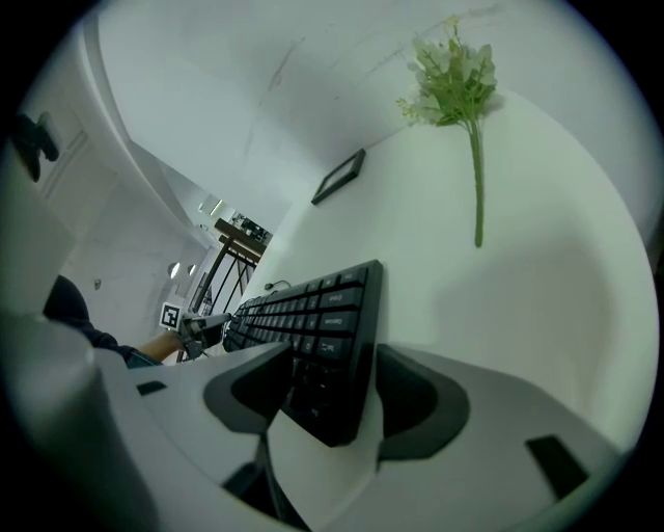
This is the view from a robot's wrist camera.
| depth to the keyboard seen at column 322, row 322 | 9.6 cm |
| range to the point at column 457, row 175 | 12.1 cm |
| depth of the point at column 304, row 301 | 12.4 cm |
